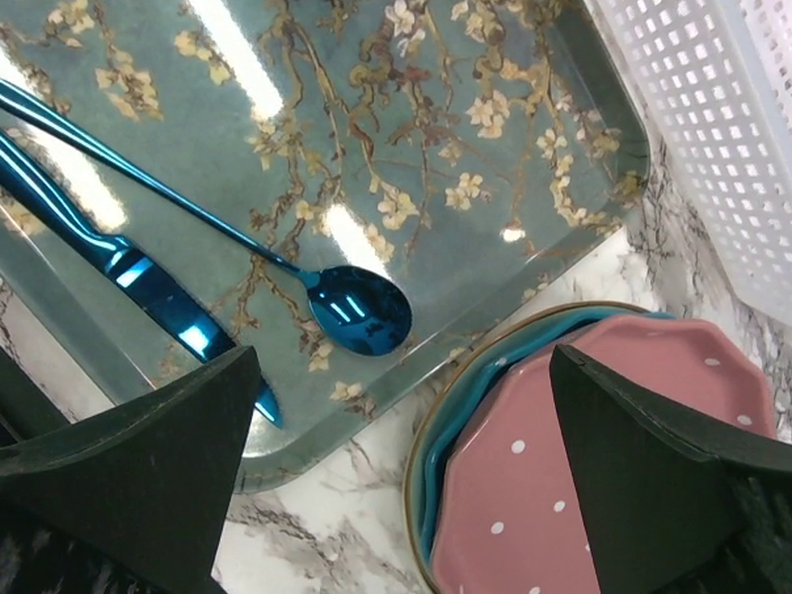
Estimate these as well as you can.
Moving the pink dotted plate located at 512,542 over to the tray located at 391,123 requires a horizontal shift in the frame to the left.
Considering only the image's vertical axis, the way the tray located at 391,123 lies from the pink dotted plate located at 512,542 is up.
